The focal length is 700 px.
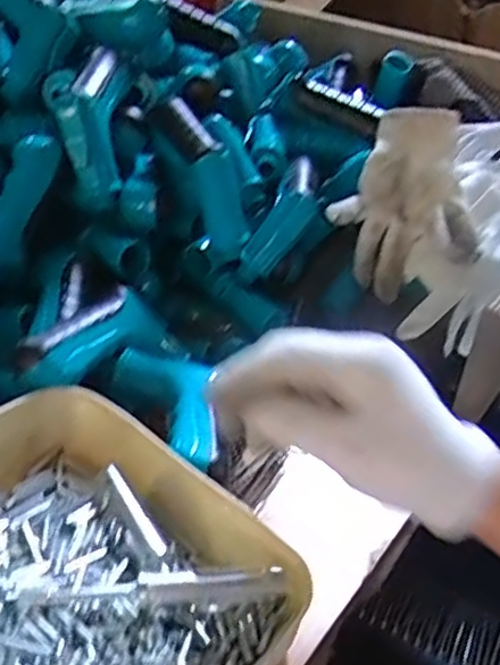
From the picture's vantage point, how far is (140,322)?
517mm

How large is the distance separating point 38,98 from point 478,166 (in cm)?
40.1

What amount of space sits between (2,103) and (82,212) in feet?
0.360

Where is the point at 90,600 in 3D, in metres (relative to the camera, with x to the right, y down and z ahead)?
(-0.080, 0.135, 0.354)

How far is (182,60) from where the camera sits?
2.265 ft

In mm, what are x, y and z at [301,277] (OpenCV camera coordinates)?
(47, -50, 633)

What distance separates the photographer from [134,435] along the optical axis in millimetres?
433

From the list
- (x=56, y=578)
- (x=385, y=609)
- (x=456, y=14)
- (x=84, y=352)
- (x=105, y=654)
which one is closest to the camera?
(x=105, y=654)

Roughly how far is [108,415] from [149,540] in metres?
0.089

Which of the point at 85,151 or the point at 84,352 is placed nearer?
the point at 84,352

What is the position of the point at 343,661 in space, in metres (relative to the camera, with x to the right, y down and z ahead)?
(0.073, 0.255, 0.530)

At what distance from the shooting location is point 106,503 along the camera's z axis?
42.4 cm

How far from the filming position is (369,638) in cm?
56.0

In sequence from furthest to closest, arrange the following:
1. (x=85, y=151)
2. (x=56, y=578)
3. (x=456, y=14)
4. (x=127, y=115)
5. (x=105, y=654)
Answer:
(x=456, y=14)
(x=127, y=115)
(x=85, y=151)
(x=56, y=578)
(x=105, y=654)

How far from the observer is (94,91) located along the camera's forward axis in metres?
0.558

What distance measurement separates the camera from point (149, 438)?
0.427m

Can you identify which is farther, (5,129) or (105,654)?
(5,129)

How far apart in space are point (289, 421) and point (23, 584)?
164 millimetres

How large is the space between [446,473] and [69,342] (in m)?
0.264

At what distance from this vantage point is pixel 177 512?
1.374 feet

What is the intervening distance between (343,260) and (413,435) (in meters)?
0.321

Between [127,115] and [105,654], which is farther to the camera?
[127,115]

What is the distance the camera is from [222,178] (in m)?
0.546
